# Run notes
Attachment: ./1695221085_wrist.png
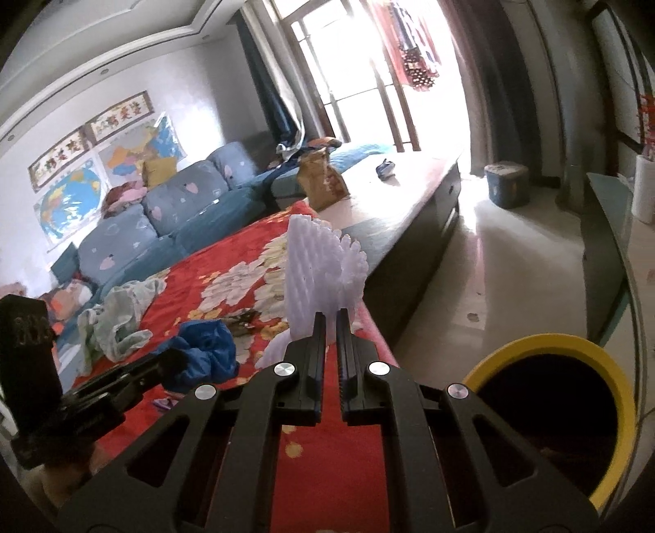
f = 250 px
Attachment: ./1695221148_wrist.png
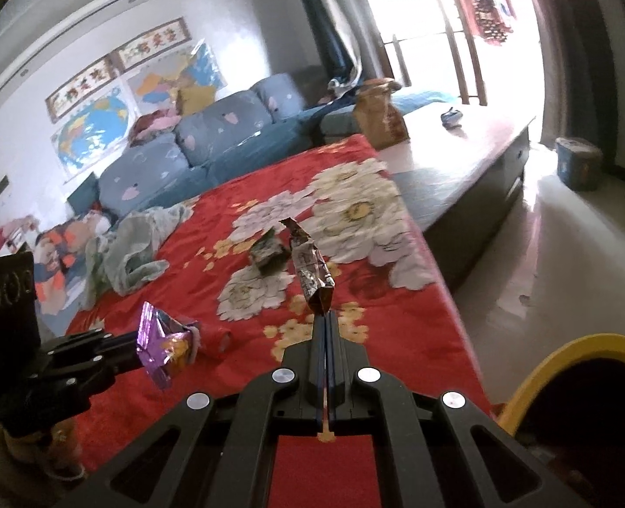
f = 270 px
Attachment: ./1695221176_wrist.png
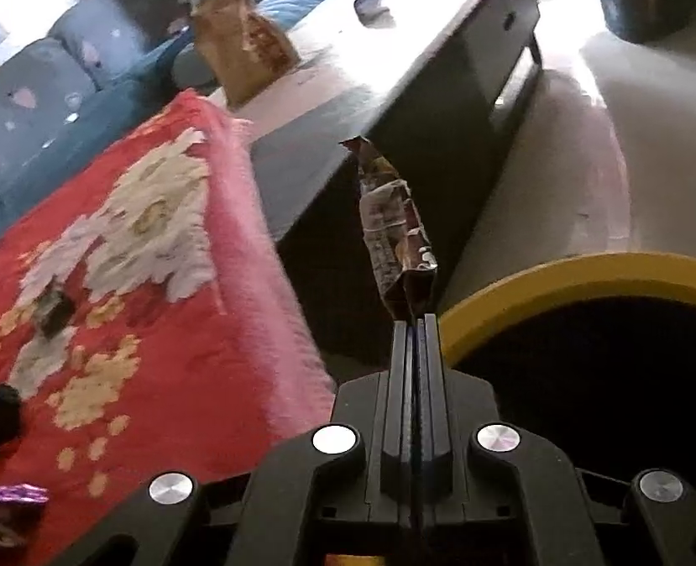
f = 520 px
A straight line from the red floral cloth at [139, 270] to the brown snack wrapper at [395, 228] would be 33 centimetres long.
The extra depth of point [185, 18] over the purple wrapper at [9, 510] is 227 centimetres.
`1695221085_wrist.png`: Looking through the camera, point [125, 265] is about 180 centimetres away.
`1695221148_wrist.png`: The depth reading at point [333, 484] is 12 centimetres.
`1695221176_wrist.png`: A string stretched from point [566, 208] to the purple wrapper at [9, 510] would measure 107 centimetres.
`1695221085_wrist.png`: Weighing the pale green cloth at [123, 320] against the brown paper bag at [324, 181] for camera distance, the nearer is the pale green cloth.
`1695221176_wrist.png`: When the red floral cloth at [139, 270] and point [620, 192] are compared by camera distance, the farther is point [620, 192].
